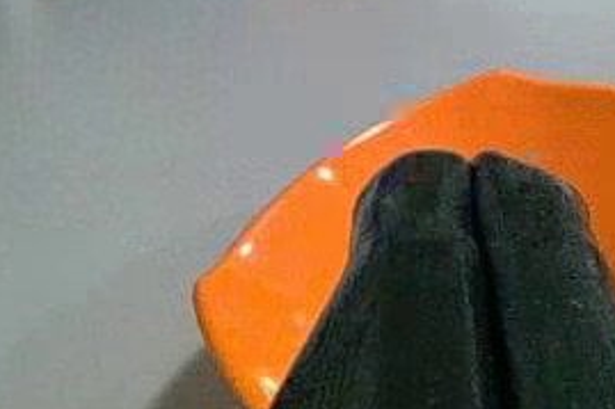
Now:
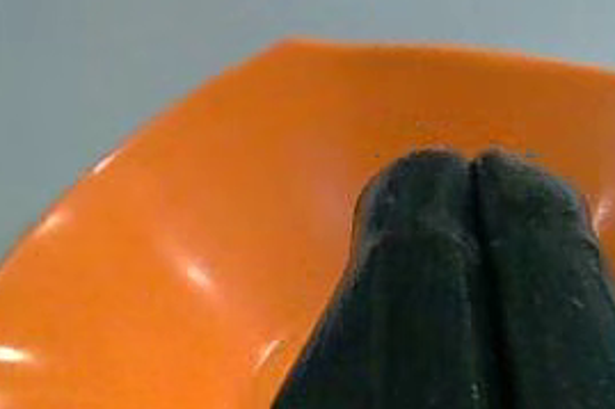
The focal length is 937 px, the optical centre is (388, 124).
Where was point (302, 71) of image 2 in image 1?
[501, 97]
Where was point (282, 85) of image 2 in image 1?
[482, 106]
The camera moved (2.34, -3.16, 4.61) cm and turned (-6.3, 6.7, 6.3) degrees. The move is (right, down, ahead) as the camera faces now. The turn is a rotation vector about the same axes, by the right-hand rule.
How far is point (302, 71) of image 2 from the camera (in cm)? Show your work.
In image 1: (501, 97)
Lens distortion: small
Without the rotation = (501, 97) rotated by (6.3, -6.7, -6.3) degrees = (382, -13)
Parallax in y = -13 − 71 = -84 px
Pixels from centre = -13 − 124 = -137 px
Depth = (focal length × move down − pixels from centre × move ahead) ÷ parallax = (937 × (-3.16) − (-137) × 4.61) ÷ (-84) = (-2960.92 − (-631.57)) ÷ (-84) = -2329.35 ÷ (-84) = 27.7 cm
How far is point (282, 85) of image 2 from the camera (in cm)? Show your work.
In image 1: (482, 106)
Lens distortion: small
Without the rotation = (482, 106) rotated by (6.3, -6.7, -6.3) degrees = (364, -2)
Parallax in y = -2 − 85 = -87 px
Pixels from centre = -2 − 124 = -126 px
Depth = (focal length × move down − pixels from centre × move ahead) ÷ parallax = (937 × (-3.16) − (-126) × 4.61) ÷ (-87) = (-2960.92 − (-580.86)) ÷ (-87) = -2380.06 ÷ (-87) = 27.4 cm
